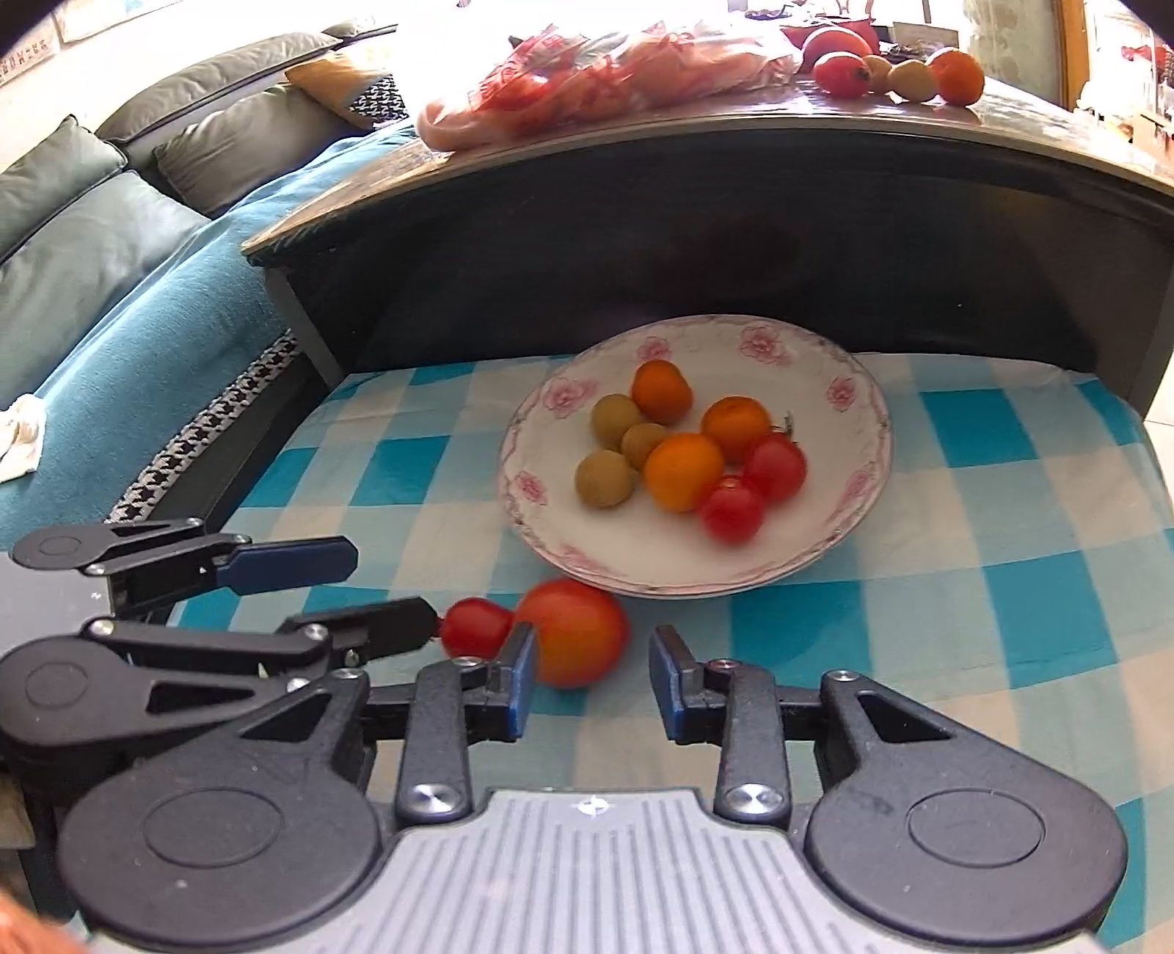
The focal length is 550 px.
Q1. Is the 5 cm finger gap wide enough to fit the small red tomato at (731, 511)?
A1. Yes.

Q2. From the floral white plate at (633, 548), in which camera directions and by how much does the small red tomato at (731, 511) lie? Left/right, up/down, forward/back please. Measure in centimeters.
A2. Right 3.7 cm, up 1.6 cm, back 2.8 cm.

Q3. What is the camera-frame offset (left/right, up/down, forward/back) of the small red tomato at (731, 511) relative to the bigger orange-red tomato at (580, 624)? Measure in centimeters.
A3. Right 6.0 cm, up 4.0 cm, forward 2.2 cm.

